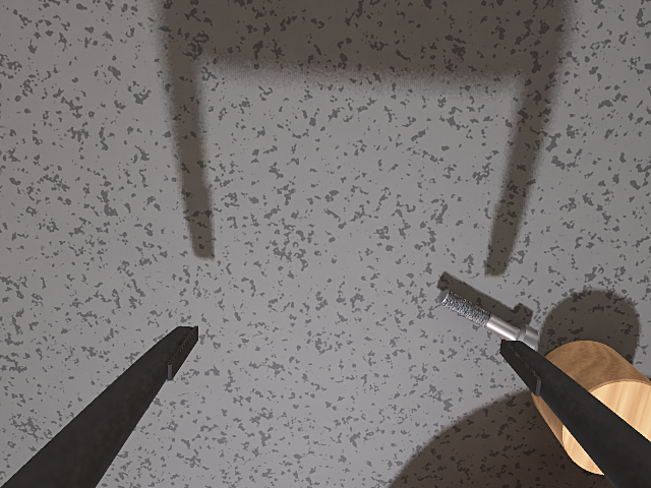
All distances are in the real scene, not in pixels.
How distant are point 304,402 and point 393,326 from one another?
1.82 inches

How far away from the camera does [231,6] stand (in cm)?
15.6

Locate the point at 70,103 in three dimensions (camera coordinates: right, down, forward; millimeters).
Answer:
(-85, -47, 164)

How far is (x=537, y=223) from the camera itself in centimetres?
17.1

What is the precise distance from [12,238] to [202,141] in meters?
0.079

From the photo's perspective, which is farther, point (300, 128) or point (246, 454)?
point (246, 454)

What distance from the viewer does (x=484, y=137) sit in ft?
0.539

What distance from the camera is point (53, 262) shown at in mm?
179

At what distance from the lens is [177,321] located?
0.184 metres

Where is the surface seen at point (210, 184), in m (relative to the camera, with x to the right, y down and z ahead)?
(-0.040, -0.021, 0.170)

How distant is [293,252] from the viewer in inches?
6.93

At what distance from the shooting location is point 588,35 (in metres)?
0.155

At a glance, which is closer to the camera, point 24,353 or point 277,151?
point 277,151

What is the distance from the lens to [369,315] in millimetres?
182

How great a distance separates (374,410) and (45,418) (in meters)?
0.131

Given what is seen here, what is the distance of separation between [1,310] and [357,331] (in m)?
0.133
